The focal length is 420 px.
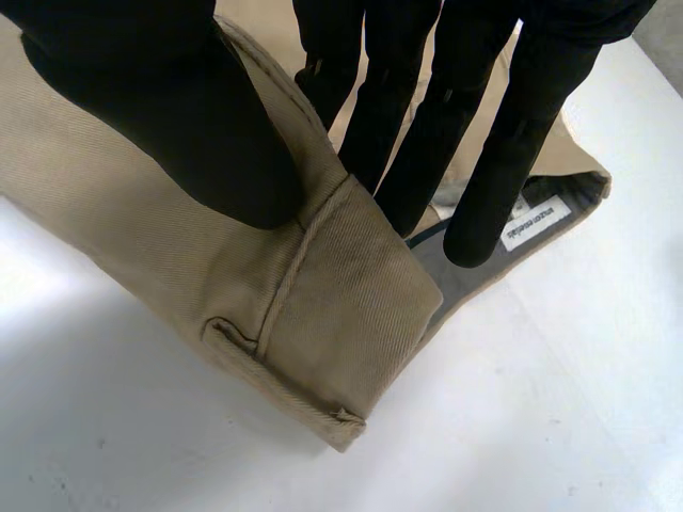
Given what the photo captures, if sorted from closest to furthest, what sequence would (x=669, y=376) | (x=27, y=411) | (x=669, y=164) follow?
(x=27, y=411) < (x=669, y=376) < (x=669, y=164)

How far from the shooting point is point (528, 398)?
0.740ft

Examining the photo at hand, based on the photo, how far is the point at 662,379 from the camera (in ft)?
0.923

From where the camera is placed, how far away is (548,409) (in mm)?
228

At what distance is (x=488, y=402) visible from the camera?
213mm

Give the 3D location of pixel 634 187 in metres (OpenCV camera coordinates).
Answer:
(0.272, -0.060, 0.382)

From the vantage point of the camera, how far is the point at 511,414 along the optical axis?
216 mm

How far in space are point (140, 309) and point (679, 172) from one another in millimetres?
525

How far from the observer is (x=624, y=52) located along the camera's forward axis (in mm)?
563

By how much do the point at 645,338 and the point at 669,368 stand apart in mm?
26

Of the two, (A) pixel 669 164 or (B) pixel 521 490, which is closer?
(B) pixel 521 490

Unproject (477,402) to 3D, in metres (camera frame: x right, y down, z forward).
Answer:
(0.070, 0.075, 0.210)

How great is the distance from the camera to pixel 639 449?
9.70 inches

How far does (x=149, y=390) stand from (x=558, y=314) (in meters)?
0.237

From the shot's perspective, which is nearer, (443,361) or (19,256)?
(19,256)

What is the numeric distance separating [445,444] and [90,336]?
156 mm

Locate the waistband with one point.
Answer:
(321, 289)

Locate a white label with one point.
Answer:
(534,223)

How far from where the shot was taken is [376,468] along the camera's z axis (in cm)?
17.4
